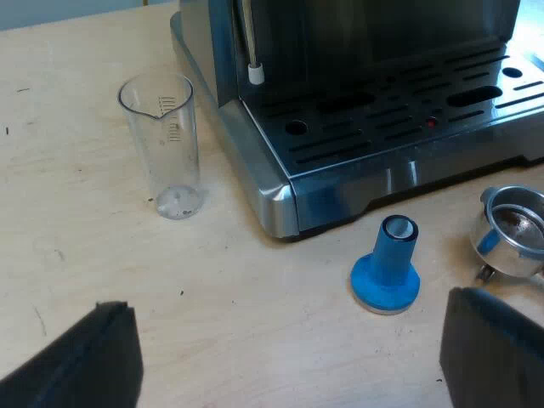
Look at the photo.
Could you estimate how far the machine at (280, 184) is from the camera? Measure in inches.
approximately 15.2 inches
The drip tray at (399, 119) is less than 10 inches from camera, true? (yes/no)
no
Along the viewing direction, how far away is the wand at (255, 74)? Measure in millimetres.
approximately 426 millimetres
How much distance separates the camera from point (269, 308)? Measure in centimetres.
approximately 38.0 centimetres
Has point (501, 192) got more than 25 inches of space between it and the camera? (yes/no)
no
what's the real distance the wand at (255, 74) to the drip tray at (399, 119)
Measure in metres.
approximately 0.128 metres
